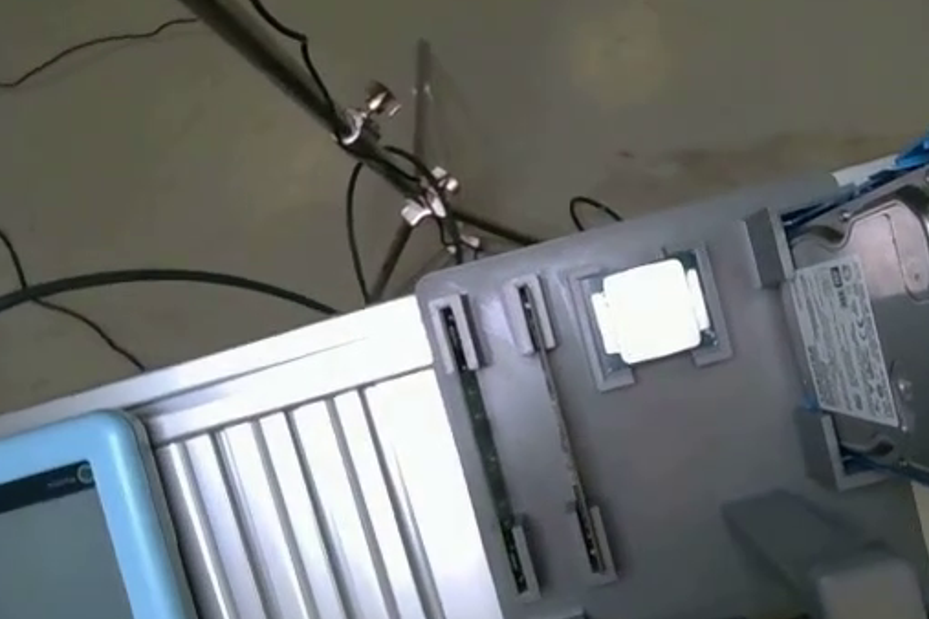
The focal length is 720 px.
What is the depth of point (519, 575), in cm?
33.4
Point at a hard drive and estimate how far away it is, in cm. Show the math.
Pixel: (880, 308)
Edges: (854, 201), (926, 483)
Span in pixels = sqrt((926 - 854)^2 + (483 - 201)^2) = 291 px
Real span ≈ 9.9 cm
Distance from the camera = focal length * real span / span in pixels = 720 * 9.9 / 291 = 24.5 cm
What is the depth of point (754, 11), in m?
1.18
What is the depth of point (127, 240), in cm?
122.6
